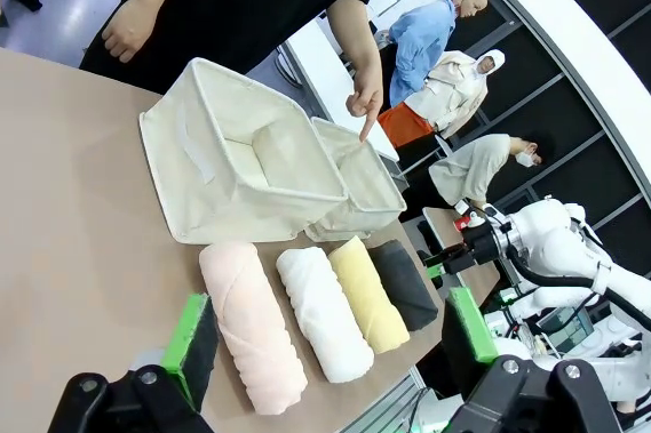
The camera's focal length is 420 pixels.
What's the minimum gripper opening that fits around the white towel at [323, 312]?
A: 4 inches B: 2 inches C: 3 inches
C

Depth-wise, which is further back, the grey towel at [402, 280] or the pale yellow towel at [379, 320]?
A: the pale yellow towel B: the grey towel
B

